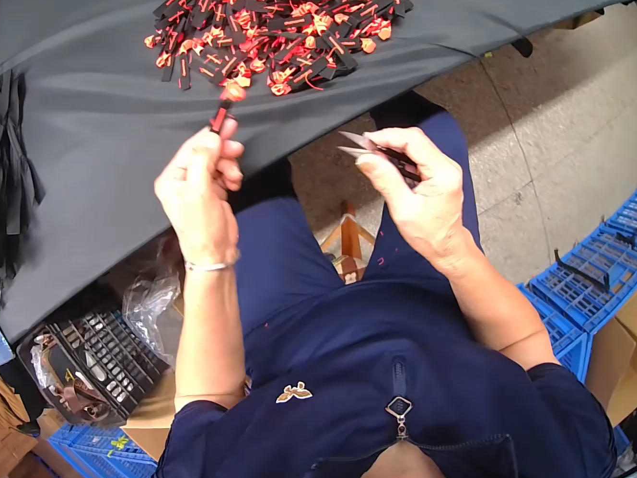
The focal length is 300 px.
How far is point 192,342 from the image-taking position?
0.277 m

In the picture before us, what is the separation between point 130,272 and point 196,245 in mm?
746

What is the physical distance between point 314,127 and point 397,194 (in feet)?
0.382

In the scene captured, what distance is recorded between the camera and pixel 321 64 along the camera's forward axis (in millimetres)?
246

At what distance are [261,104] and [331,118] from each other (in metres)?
0.074

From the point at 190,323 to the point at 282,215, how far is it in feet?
0.658

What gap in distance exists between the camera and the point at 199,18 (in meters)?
0.224

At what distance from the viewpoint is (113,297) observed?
73.3 centimetres

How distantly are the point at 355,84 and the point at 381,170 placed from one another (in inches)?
4.51

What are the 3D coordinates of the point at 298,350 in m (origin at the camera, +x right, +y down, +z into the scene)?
(-0.023, 0.143, 0.361)

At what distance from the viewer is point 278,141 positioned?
11.36 inches

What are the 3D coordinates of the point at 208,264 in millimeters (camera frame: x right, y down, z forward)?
(-94, 23, 241)

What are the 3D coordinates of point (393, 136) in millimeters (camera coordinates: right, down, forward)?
(62, -81, 223)

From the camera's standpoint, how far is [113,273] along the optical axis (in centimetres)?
76.9

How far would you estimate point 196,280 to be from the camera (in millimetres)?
248

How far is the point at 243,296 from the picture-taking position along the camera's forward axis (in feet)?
1.336

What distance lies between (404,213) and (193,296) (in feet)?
0.663

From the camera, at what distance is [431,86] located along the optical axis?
36.10 inches
